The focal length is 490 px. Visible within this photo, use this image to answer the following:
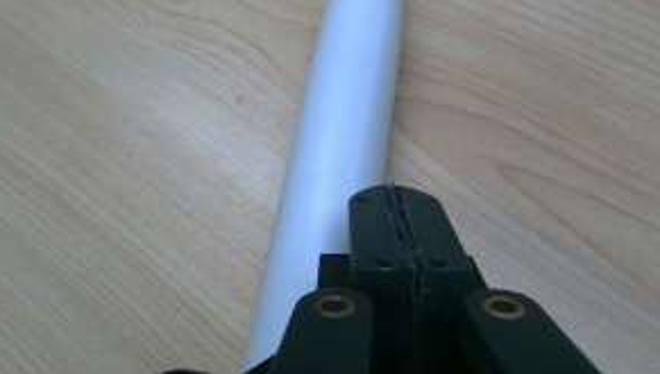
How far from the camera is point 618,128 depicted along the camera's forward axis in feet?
0.454

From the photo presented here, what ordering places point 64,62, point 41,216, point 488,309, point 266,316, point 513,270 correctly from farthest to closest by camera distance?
point 64,62 > point 41,216 > point 513,270 > point 266,316 > point 488,309

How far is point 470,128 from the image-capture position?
14.4 centimetres

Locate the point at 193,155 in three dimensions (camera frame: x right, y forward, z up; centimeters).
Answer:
(-4.1, 15.0, 0.9)

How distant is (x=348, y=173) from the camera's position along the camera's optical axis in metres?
0.127

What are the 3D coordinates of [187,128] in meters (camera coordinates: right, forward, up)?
(-0.044, 0.154, 0.018)

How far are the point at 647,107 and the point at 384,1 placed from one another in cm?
8.3

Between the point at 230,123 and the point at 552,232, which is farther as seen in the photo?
the point at 230,123

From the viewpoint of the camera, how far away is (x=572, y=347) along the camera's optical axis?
0.060m

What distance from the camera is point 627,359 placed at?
0.375ft

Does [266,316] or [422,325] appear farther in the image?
[266,316]

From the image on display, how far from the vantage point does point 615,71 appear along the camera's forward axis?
0.478 feet

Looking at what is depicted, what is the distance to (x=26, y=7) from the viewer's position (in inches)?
7.21

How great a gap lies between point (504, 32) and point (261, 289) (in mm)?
109

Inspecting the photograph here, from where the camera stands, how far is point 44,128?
0.525 ft

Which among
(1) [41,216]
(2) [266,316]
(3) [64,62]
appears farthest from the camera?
(3) [64,62]

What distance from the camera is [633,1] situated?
0.155 m

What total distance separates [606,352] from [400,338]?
0.228 ft

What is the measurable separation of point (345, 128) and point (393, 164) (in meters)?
0.021

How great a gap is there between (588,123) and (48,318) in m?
0.160

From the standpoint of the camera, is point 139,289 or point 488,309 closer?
point 488,309

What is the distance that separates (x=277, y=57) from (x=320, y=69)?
0.101 ft

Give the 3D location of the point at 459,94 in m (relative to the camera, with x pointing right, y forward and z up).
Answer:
(0.039, 0.149, 0.028)
